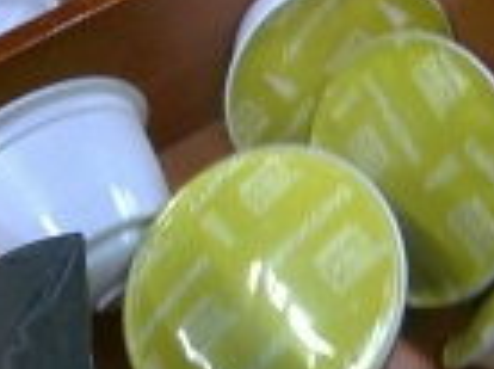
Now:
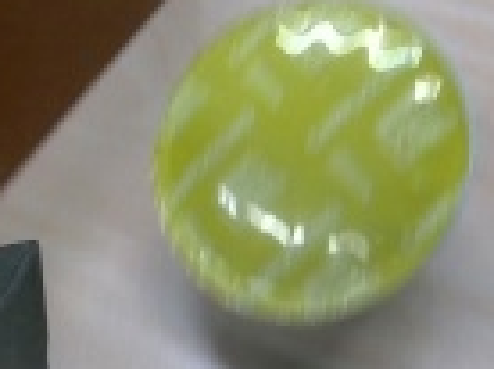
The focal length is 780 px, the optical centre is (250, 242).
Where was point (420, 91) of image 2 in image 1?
moved
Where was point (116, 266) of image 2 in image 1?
out of view
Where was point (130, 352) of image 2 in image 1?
out of view
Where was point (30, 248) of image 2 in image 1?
on the gripper
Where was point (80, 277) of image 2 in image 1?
out of view
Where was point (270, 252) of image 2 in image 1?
moved
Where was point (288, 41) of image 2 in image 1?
moved
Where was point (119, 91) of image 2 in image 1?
out of view
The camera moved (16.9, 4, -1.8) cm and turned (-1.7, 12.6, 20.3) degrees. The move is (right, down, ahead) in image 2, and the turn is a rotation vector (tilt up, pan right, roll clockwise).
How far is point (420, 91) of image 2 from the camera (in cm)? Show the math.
In image 1: it moved, so can't triangulate
Depth by eye ≈ 12.0 cm
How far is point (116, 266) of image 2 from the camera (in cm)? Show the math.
In image 1: out of view, so can't triangulate
Depth by eye ≈ 15.6 cm
